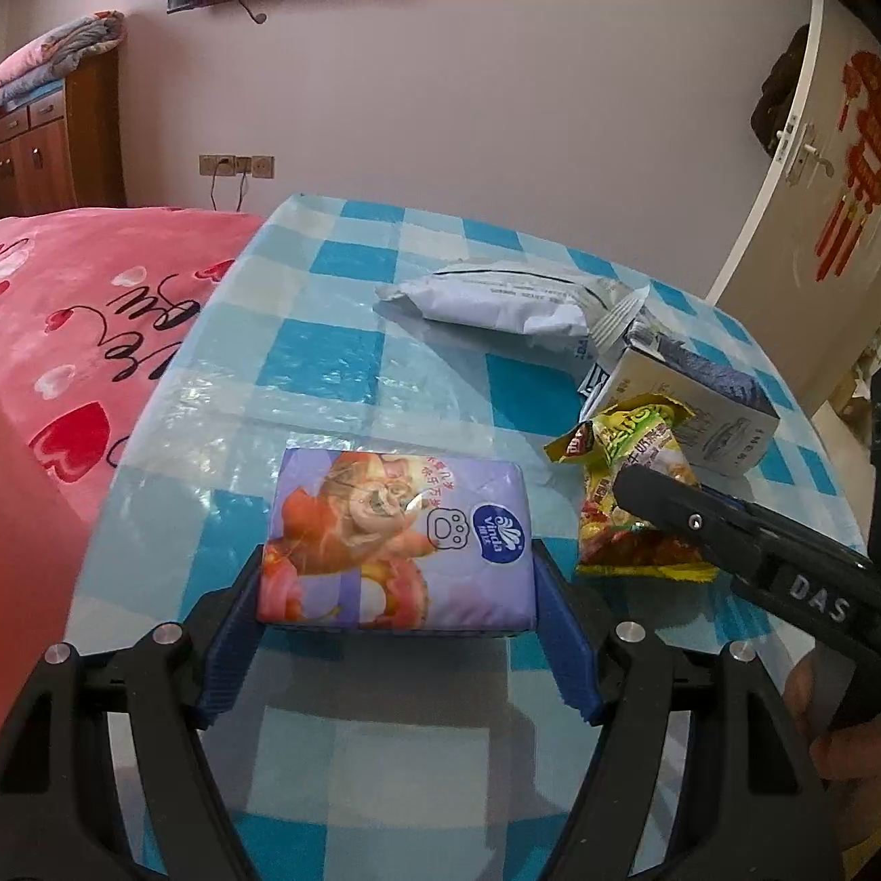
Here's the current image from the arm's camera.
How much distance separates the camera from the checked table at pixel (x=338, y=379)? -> The depth is 7.6 in.
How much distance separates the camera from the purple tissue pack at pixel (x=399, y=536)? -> The depth is 4.1 in.
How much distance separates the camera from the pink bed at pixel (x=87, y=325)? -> The depth is 14.0 in.
